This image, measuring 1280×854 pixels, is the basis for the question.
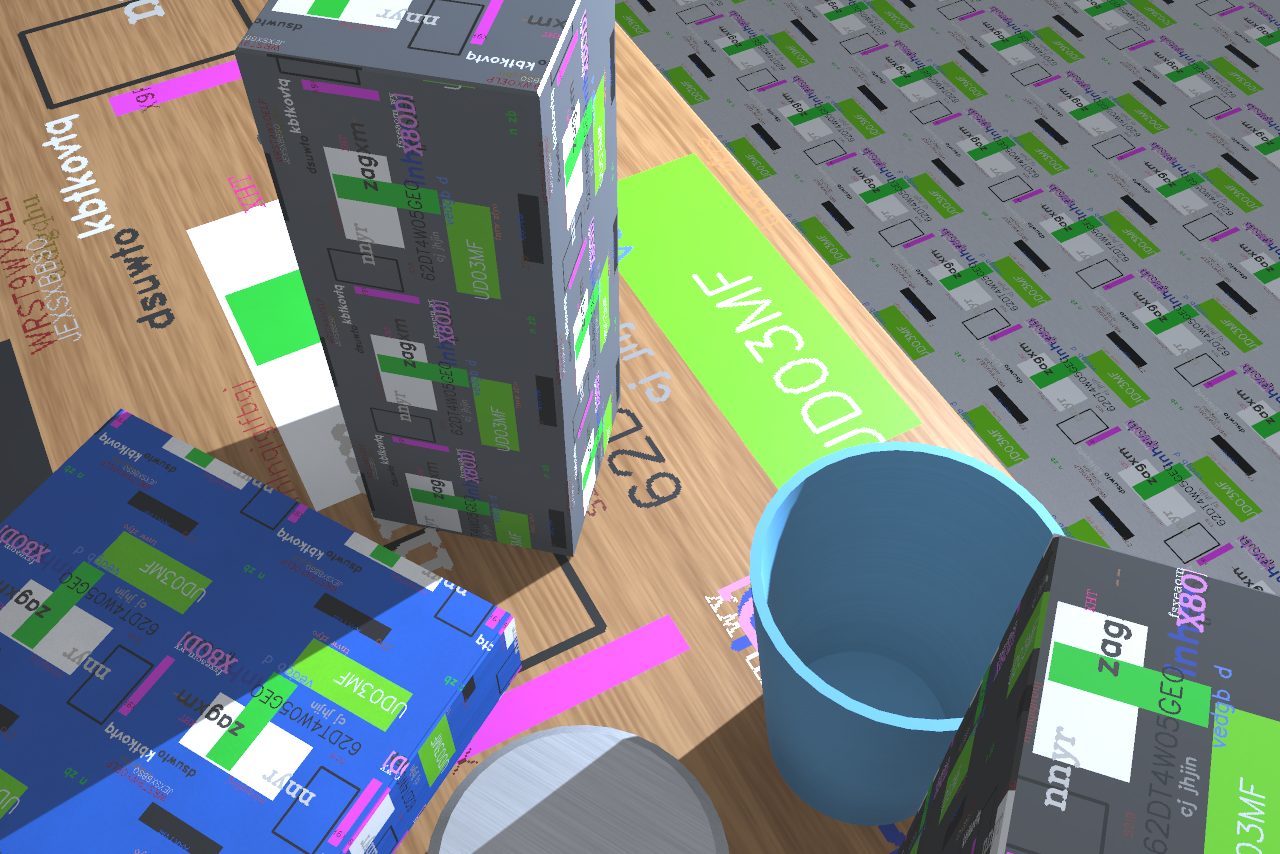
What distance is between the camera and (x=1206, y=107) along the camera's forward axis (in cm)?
195.1

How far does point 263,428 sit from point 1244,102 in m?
1.891

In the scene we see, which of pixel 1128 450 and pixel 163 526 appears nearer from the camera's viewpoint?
pixel 163 526

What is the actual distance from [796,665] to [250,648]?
17.4cm

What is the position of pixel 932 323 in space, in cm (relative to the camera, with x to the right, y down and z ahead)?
(38.6, -13.7, 168.2)

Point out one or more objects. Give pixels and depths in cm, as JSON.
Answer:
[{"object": "box", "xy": [455, 244], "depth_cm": 33.5}]

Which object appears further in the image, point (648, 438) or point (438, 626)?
point (648, 438)

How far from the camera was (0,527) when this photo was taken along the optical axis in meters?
0.415

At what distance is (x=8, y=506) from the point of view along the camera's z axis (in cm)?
46.2

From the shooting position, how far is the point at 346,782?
14.30 inches

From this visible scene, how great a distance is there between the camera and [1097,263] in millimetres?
1749

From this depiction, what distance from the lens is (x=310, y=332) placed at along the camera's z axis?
513 millimetres

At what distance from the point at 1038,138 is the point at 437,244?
1.742 metres

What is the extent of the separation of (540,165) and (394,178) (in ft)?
0.133

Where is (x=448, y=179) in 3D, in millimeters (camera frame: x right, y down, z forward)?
(-48, -61, 316)

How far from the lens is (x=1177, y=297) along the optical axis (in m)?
1.712

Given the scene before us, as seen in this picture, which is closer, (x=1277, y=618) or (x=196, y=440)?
(x=1277, y=618)

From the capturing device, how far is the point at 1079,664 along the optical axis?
18.8 cm
